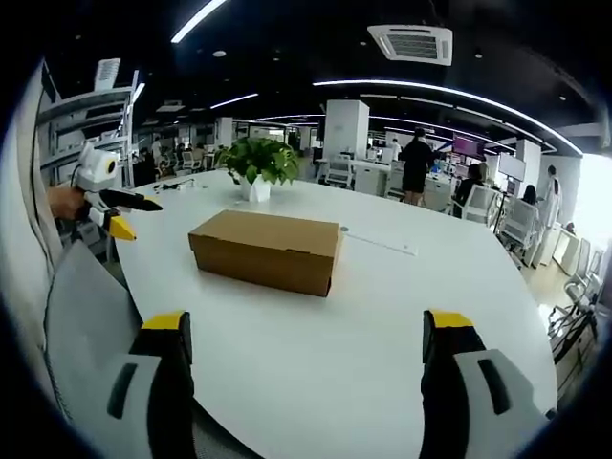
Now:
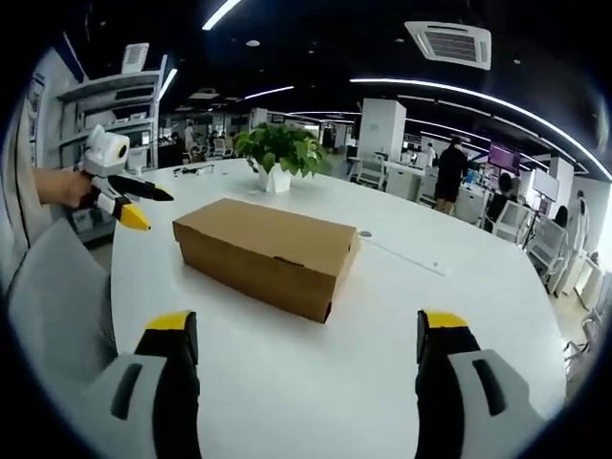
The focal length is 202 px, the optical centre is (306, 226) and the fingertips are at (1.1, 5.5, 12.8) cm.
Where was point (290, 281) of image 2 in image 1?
[297, 267]
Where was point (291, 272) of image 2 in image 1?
[297, 259]
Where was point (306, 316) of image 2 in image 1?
[309, 292]
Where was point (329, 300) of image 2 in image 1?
[329, 276]
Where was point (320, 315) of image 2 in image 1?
[322, 289]
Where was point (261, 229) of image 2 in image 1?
[268, 232]
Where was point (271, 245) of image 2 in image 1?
[276, 241]
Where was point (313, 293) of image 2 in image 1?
[315, 273]
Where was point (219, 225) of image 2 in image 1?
[230, 231]
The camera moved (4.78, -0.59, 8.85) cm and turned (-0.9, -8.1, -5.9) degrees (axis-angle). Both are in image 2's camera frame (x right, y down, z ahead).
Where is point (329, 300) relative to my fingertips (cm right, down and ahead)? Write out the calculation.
Match in image 1: (329, 276)
Lens distortion: small
Corrected for the turn = (329, 276) rotated by (0.9, 8.1, 5.9) degrees = (353, 277)
Disparity in x = 353 - 329 = 24 px
Pixels from centre = 353 - 306 = 47 px
Depth = (focal length * move right - pixels from centre * move ahead) / disparity = (202 * 4.78 - 47 * 8.85) / 24 = (965.56 - 415.95) / 24 = 549.61 / 24 = 22.9 cm
Right of the camera ~ 2.8 cm
Down from the camera ~ 8.9 cm
Offset = (right, down, depth) - fingertips = (2.8, 8.9, 22.9) - (1.1, 5.5, 12.8) = (1.7, 3.4, 10.1) cm
Between the fingers? no
